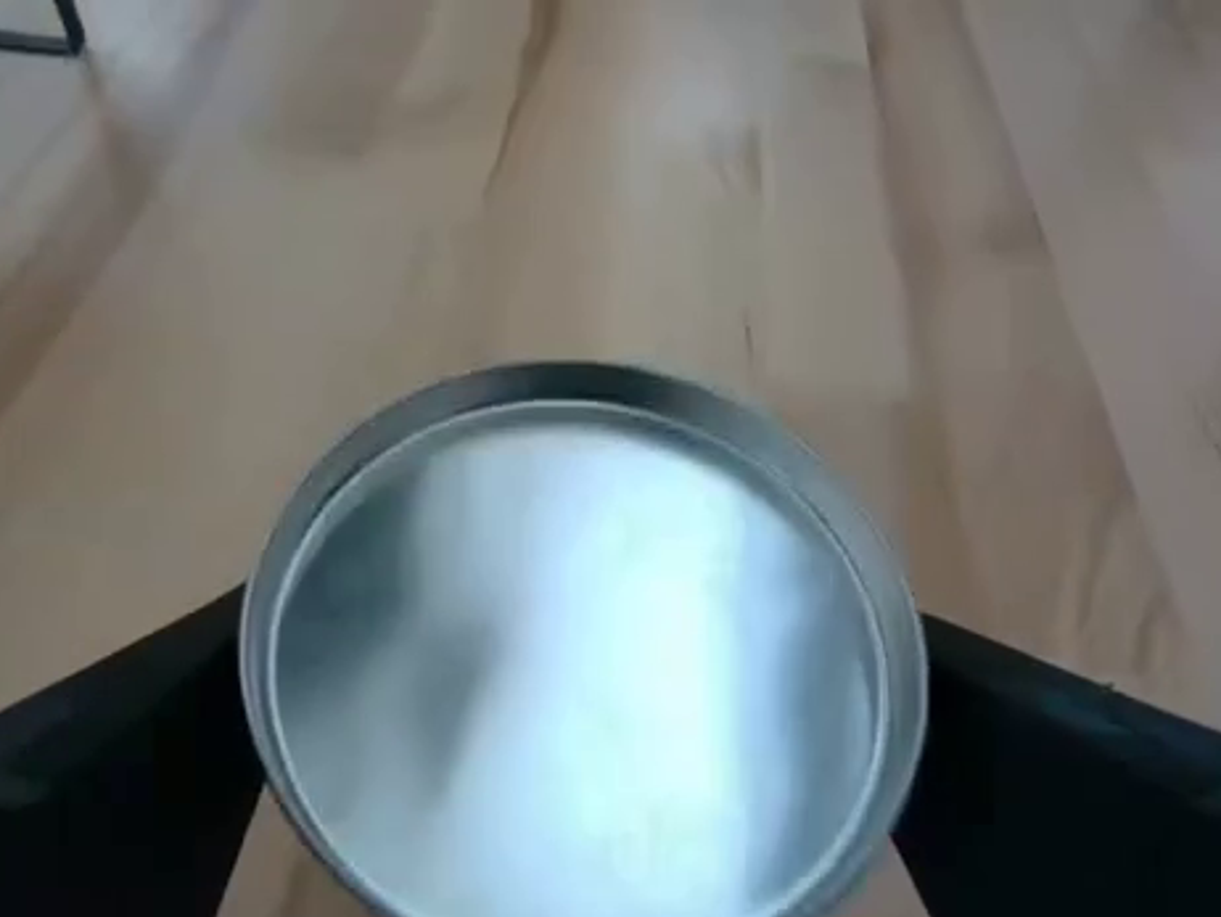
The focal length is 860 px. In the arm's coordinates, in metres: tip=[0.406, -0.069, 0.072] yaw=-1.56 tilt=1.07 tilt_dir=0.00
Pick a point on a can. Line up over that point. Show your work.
Can: at (582, 656)
Where the gripper would land: (576, 633)
Error right in the picture: about -0.001 m
Error up in the picture: about -0.012 m
Picture right, in the arm's axes = (cos(yaw), sin(yaw)) = (cos(-1.56), sin(-1.56)) = (0.011, -1.000)
Picture up, in the arm's axes = (-sin(yaw), cos(yaw)) = (1.000, 0.011)
Move = error right * picture right + error up * picture up = -0.001 * (0.011, -1.000) + (-0.012) * (1.000, 0.011) = (-0.012, 0.001) m
Goal = tip + move = (0.406, -0.069) + (-0.012, 0.001) = (0.394, -0.068) m
Length of the move = sqrt((-0.012)^2 + 0.001^2) = 0.012 m
Lined up before moving (within 0.02 m)? 0.012 < 0.02, so yes
